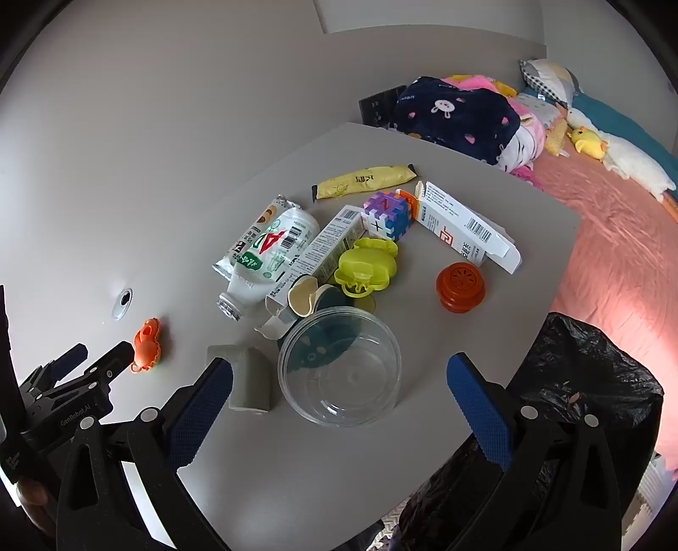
- Compute the depth of the spot at (162, 283) in camera coordinates.
- about 34.2 centimetres
- Looking at this photo, what's the depth of the spot at (413, 142)?
- about 39.1 centimetres
- what depth is the spot at (329, 405) at
- about 20.1 centimetres
- What's nearer the camera in this picture, the spot at (538, 387) or the spot at (203, 363)?
- the spot at (203, 363)
- Check whether the distance from the camera to the spot at (452, 161) is below 20 centimetres.
- nope
- Let me know the depth of the spot at (543, 194).
- about 26.8 centimetres
- Report the point-to-point distance between the spot at (413, 142) and the spot at (203, 363).
- about 45.8 centimetres
- The spot at (162, 283) and the spot at (329, 405): distance?
- about 32.2 centimetres
